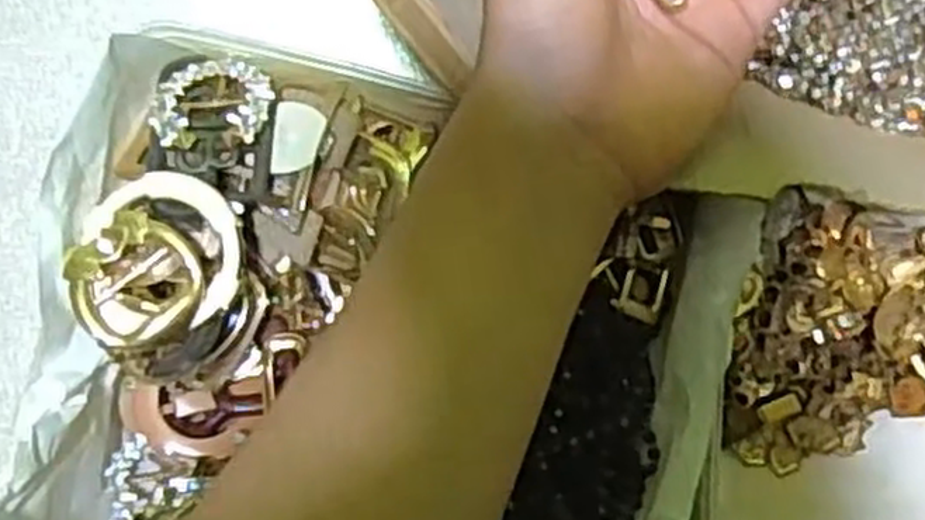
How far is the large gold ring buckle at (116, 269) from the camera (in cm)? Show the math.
Edge pixels: (151, 171), (151, 346)
Real size ≈ 5.2 cm
Size in pixels = 346 - 171 = 175 px
Focal length ≈ 1030 px
Distance = focal length · real size / size in pixels = 1030 · 5.2 / 175 = 30.6 cm
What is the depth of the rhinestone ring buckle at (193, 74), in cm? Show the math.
Edge pixels: (152, 101), (274, 101)
Real size ≈ 3.8 cm
Size in pixels = 274 - 152 = 122 px
Distance = focal length · real size / size in pixels = 1030 · 3.8 / 122 = 32.1 cm
